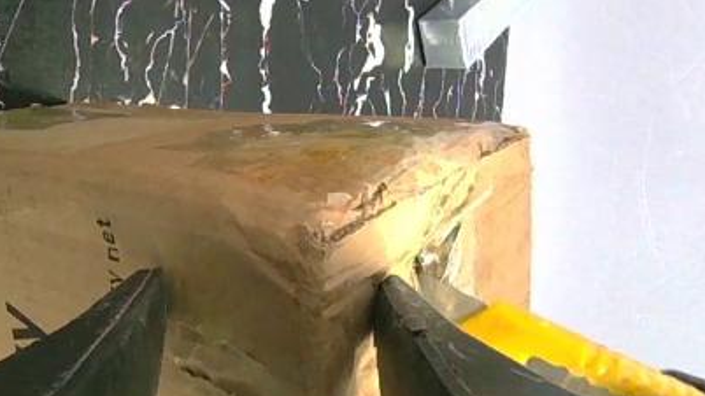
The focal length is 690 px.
Along the gripper's pointing direction, how far is the fingertip plane from the box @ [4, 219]? Report lengths in cm. Tell me briefly.

About 3.1 cm.

In the left-right direction, how far is the box from the fingers? Report lengths in cm. Tell me briefly.

I'd say 7.0 cm left.

